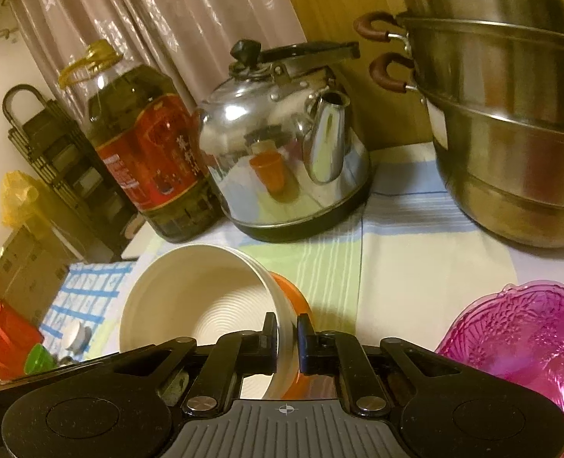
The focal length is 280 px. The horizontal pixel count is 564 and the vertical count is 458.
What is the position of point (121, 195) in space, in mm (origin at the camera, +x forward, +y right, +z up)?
(2065, -1292, 291)

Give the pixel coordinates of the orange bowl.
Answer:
(291,293)

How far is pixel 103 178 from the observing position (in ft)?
6.35

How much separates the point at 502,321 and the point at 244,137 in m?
0.30

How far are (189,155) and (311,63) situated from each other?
0.739 feet

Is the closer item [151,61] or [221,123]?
[221,123]

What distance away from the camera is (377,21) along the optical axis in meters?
0.29

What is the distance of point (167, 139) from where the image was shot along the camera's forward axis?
0.37 meters

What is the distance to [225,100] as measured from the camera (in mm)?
312

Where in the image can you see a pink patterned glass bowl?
(526, 347)

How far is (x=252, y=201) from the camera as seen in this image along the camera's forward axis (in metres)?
0.35

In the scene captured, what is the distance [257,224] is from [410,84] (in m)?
0.25

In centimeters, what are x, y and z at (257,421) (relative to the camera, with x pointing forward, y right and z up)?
(4.9, -0.5, -3.9)

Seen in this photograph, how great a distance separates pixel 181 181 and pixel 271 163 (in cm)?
16.4

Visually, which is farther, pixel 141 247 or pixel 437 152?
pixel 141 247

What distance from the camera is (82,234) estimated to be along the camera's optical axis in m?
1.67

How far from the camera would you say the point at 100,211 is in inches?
73.77

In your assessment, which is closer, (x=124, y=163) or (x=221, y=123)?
(x=221, y=123)

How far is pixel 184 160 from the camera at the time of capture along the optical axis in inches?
15.73
